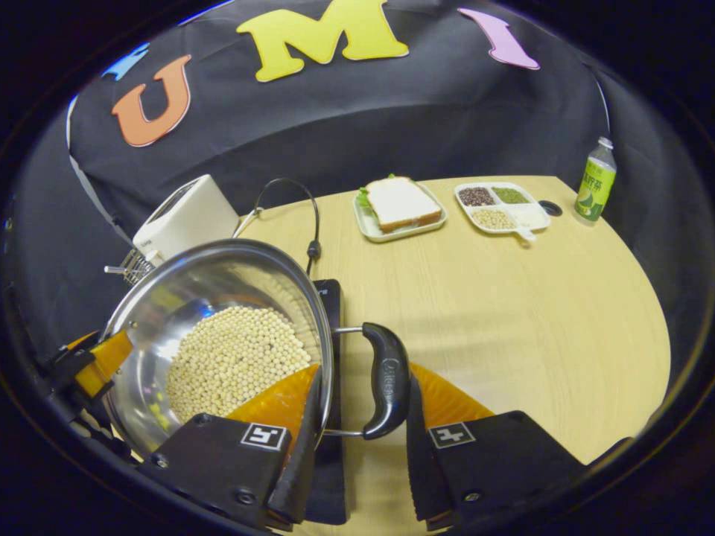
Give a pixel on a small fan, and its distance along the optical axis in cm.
not in this picture

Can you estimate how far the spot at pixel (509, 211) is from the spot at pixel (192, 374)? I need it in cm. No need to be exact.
about 53 cm

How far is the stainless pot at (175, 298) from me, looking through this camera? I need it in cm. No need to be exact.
about 22 cm

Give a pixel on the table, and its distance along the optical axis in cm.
(509, 313), 26 cm

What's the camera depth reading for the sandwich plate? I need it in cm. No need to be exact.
about 39 cm

